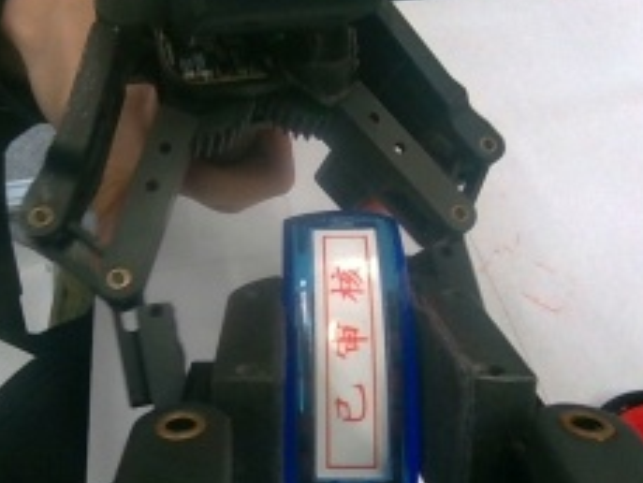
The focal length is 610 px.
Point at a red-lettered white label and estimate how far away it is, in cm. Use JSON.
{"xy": [346, 299], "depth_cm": 9.2}
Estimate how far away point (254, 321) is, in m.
0.09
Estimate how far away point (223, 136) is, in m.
0.16
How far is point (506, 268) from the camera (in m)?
0.31
